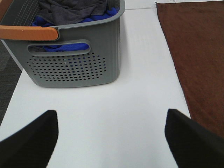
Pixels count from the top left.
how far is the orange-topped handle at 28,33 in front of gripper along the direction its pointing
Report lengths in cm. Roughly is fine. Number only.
20

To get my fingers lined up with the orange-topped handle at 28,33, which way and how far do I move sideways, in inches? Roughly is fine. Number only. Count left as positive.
+5

